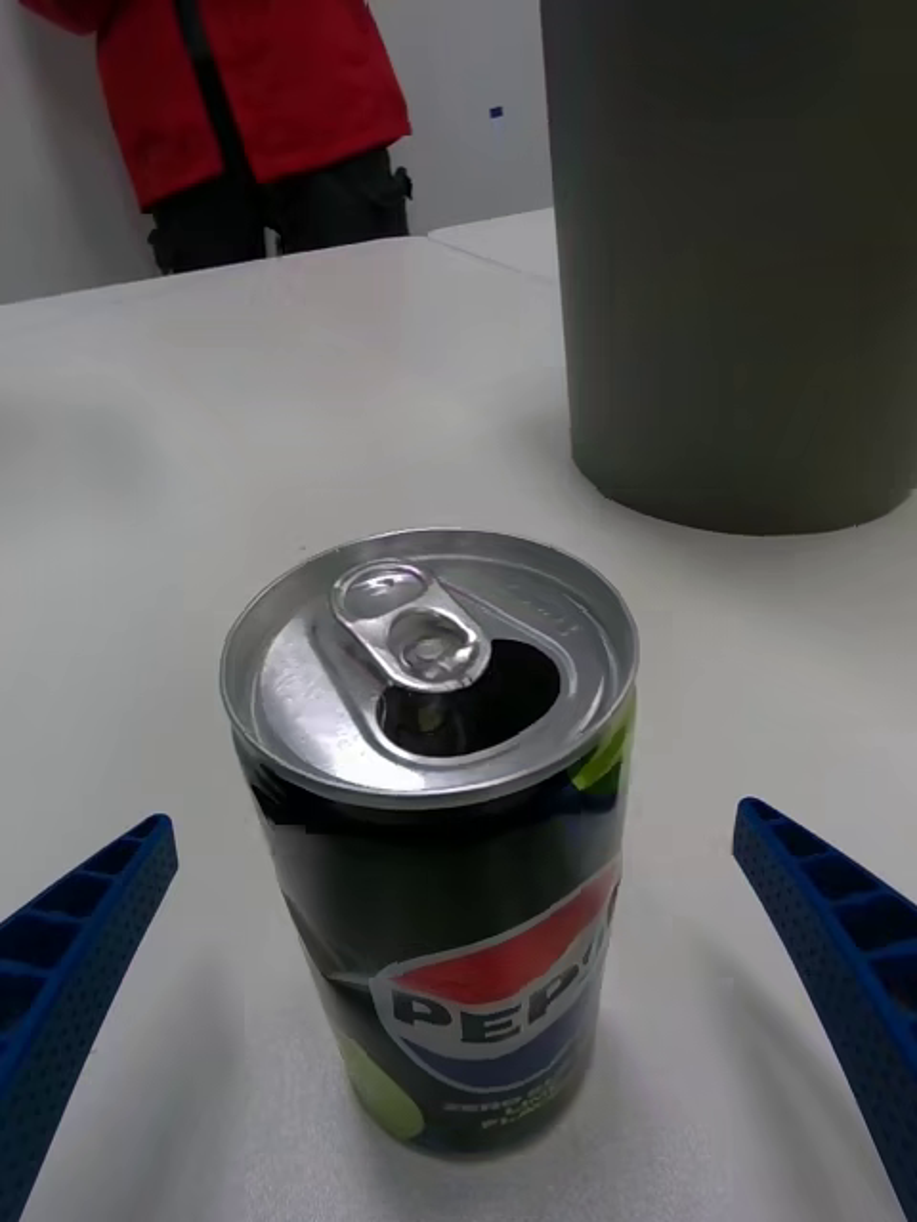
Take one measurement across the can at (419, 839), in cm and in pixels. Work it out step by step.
Real span ≈ 4.7 cm
Opposite edges: (266, 833), (620, 848)
Apparent span = √((620 − 266)² + (848 − 833)²) = 354 px
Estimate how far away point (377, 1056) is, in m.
0.116
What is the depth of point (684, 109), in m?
0.218
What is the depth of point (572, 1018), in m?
0.116
